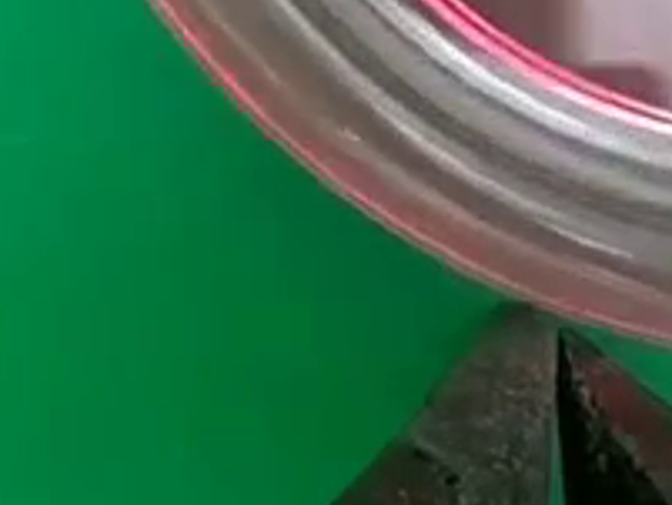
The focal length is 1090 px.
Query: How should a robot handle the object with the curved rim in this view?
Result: Grip its edge gently, without squeezing hard.
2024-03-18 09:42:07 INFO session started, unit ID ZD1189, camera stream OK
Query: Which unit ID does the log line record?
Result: ZD1189
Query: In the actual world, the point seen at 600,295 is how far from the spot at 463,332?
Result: 1.5 cm
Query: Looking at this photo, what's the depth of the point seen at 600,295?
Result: 11.0 cm
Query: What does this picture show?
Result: A close-up of a curved, ridged, see-through object with reddish edges above a plain green surface, with dark, worn gripper tips at the bottom right.
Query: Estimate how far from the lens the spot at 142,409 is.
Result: 11.4 cm
